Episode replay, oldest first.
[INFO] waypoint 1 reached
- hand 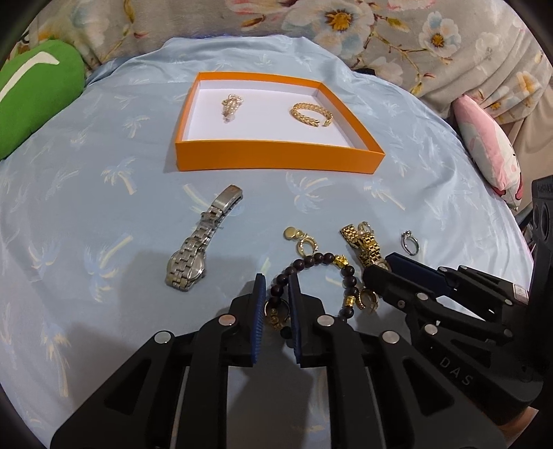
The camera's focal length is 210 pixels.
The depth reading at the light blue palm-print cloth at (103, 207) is 13.2 centimeters.
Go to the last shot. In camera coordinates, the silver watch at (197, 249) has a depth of 12.5 centimeters.
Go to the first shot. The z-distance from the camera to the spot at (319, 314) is 8.4 centimeters.
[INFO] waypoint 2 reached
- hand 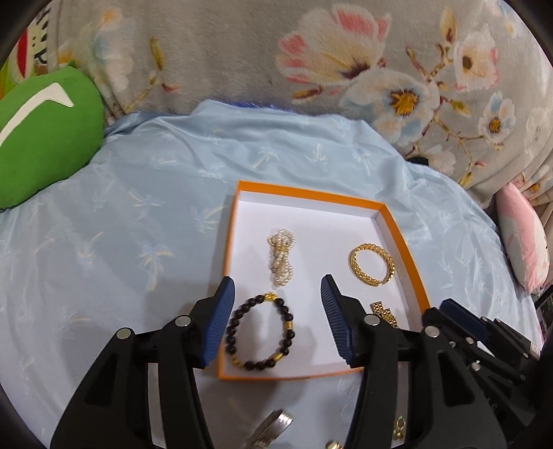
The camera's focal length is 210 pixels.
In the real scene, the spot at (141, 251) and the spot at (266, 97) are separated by 33.0 centimeters, point to point.
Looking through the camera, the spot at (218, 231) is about 22.4 centimeters away.
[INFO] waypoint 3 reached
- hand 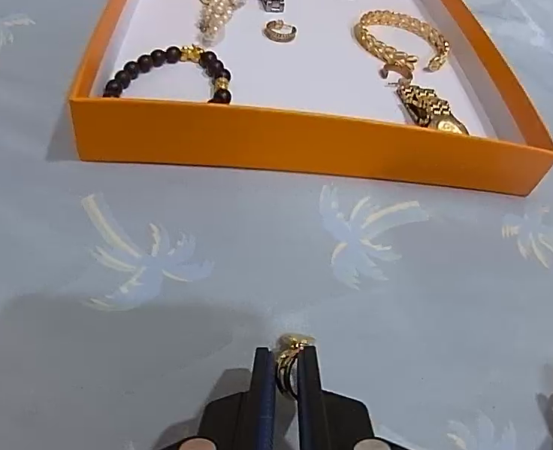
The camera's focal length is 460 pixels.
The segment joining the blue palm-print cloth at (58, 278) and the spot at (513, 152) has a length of 18.3 centimeters.
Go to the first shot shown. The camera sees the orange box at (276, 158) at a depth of 17.9 centimeters.
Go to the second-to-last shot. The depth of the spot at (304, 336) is 16.4 centimeters.
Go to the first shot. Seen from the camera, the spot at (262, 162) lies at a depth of 18.1 centimeters.
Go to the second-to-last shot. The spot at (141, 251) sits 18.3 centimeters from the camera.
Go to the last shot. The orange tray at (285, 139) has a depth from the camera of 16.8 centimeters.
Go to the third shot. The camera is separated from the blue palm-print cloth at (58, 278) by 13.8 centimeters.
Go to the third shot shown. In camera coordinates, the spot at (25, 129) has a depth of 17.3 centimeters.
